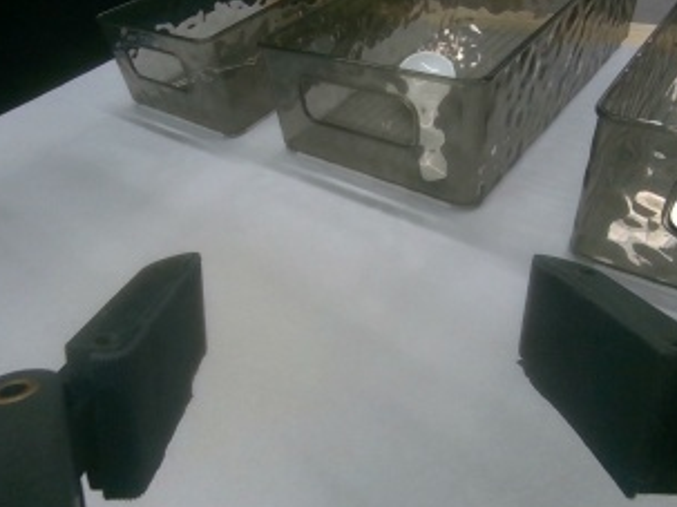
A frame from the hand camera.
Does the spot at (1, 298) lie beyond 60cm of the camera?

no

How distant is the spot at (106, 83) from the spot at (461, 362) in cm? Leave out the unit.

45.8

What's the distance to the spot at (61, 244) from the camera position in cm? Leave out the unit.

30.5

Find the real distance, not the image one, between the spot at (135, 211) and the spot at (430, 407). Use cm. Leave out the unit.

23.3

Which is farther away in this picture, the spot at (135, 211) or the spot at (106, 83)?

spot at (106, 83)

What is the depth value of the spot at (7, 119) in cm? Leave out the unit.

45.7

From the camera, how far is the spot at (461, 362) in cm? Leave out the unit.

20.6

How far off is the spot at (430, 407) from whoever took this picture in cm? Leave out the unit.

19.4

